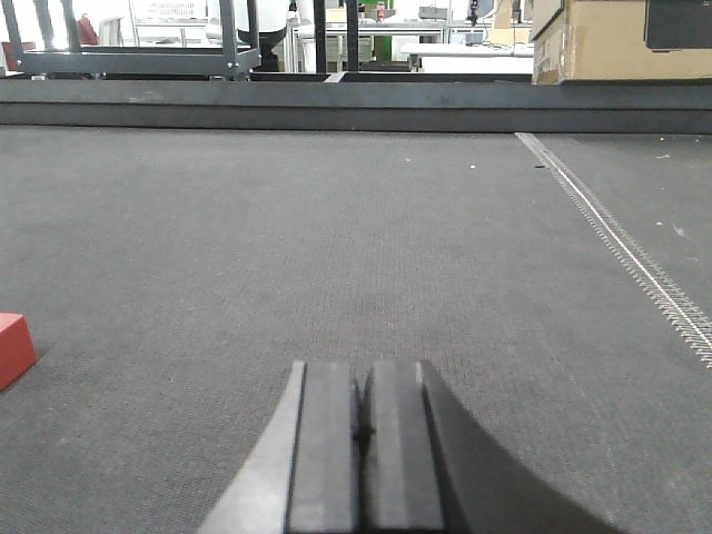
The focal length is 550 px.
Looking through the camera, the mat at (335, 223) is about 0.583 meters away.
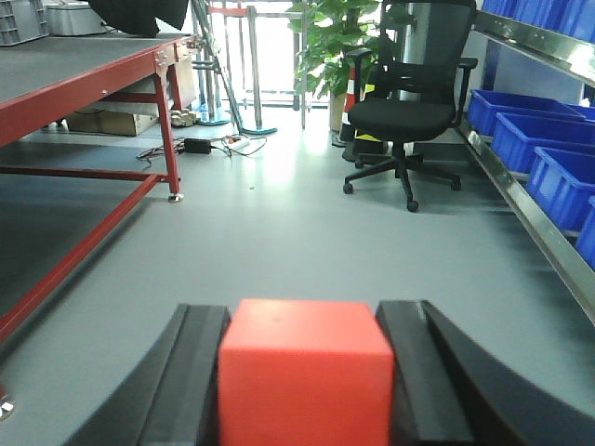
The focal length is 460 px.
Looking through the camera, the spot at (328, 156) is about 3.246 meters away.
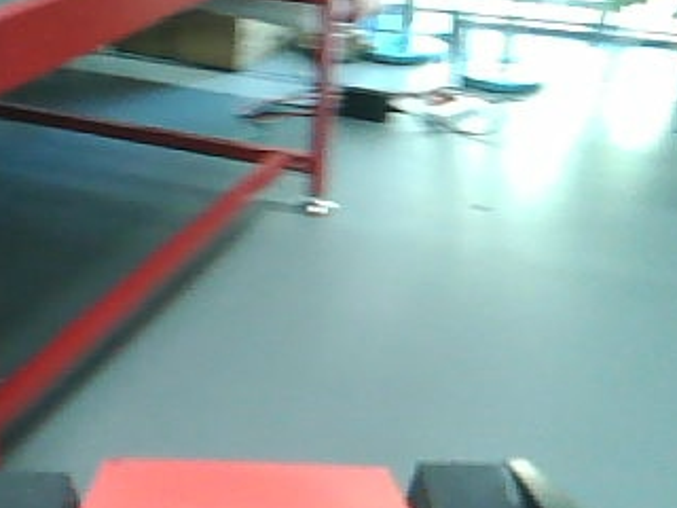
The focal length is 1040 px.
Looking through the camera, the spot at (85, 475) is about 1.712 meters away.
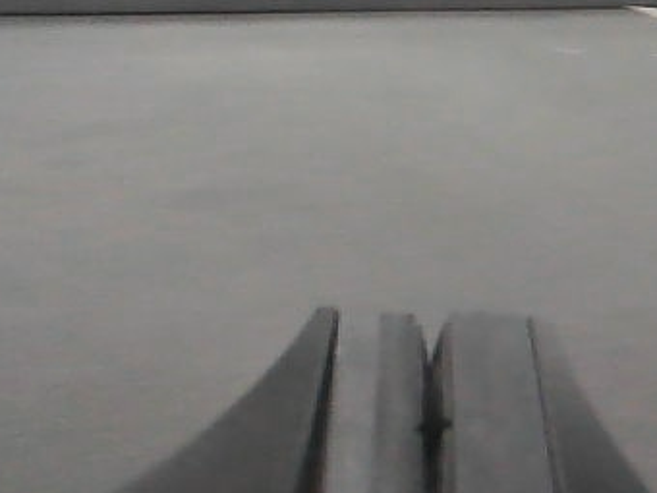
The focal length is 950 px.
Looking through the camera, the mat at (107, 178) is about 0.586 meters away.
